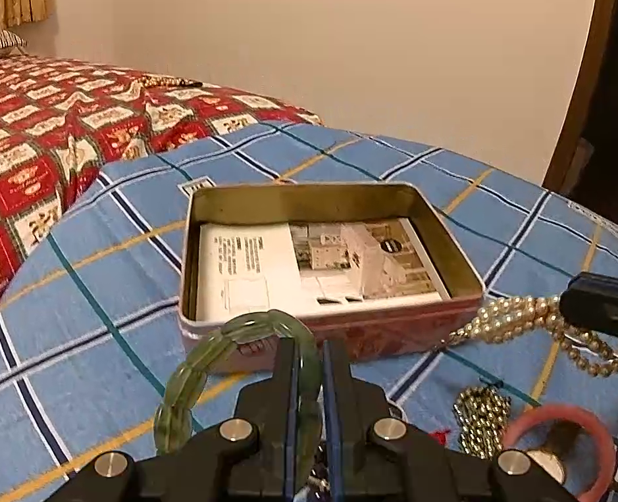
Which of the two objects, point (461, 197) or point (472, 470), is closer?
point (472, 470)

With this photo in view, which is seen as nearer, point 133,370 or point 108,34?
point 133,370

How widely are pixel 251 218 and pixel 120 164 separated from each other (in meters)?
0.165

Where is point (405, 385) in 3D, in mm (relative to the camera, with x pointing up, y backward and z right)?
(-86, -244, 62)

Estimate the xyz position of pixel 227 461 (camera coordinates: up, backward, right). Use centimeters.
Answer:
(-4.3, -7.3, -1.6)

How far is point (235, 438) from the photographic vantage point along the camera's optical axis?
7.8cm

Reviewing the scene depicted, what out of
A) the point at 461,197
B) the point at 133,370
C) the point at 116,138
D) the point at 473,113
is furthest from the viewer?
the point at 473,113

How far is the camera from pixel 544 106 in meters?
1.079

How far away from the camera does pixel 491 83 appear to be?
1.140 metres

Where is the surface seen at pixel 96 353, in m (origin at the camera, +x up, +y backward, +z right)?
(-0.068, -0.233, -0.139)

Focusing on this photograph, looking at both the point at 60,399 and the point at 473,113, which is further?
the point at 473,113

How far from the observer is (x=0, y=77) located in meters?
0.913

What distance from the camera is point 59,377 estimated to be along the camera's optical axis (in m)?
0.211

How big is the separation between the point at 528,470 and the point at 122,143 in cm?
54.2

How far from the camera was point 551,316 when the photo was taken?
0.518 ft

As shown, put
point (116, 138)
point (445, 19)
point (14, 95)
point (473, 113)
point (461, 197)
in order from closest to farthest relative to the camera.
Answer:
point (461, 197) < point (116, 138) < point (14, 95) < point (445, 19) < point (473, 113)

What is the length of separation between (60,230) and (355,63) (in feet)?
4.272

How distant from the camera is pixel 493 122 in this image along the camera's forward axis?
1.204 metres

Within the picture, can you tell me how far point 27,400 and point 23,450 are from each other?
3.5cm

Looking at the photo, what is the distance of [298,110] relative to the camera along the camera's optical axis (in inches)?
28.93

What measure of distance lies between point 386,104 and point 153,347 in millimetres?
1341

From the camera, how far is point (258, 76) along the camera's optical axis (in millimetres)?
1624

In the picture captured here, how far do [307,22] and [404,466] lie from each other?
1589 millimetres
